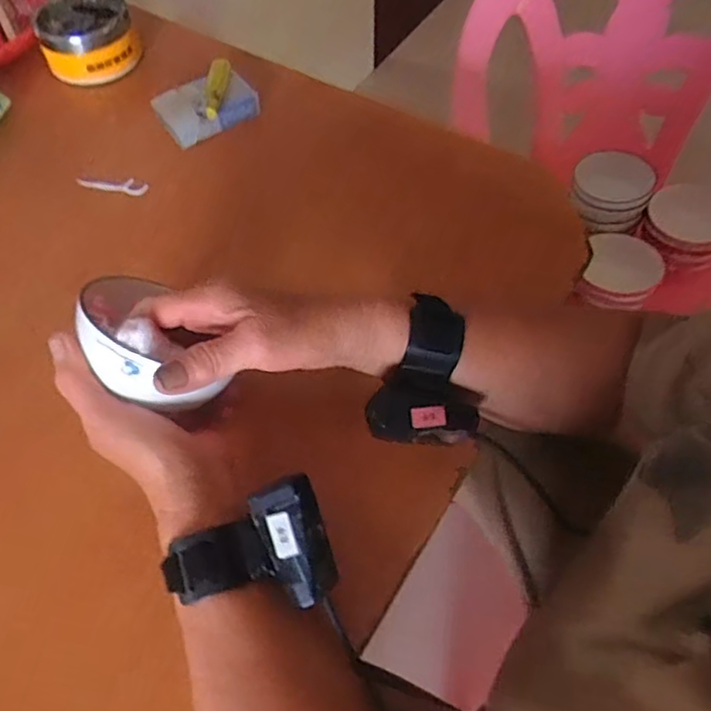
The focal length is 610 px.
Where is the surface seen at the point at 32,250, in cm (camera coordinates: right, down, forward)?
(-29.7, -9.7, 55.5)

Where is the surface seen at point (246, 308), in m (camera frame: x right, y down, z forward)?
(-0.063, -0.027, 0.349)

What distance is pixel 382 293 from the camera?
1.755ft

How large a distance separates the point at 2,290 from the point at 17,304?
0.022 metres

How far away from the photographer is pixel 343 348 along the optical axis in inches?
14.96

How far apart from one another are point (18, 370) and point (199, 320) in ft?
0.723

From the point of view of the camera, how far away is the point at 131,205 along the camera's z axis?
1.913 ft

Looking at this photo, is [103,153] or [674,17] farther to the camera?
[674,17]

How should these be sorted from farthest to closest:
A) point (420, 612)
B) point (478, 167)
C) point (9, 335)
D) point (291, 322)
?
point (420, 612) → point (478, 167) → point (9, 335) → point (291, 322)

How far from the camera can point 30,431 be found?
45.7 cm

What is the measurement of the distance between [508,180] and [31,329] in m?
0.450

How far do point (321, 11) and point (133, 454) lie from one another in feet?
5.489

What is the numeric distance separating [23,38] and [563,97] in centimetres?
76.7

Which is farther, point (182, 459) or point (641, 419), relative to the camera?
point (641, 419)

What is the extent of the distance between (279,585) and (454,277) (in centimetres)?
29.3

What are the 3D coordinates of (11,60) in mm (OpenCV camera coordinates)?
(-365, -313, 639)

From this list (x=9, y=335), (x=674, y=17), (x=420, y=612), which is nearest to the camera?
(x=9, y=335)

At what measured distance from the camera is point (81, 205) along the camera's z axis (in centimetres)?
58.3

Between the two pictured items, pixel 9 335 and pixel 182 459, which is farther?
pixel 9 335

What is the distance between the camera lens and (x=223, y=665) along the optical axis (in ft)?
1.046

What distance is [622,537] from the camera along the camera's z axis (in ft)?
1.234

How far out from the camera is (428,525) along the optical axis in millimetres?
431

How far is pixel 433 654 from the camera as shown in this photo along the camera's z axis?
104.6cm
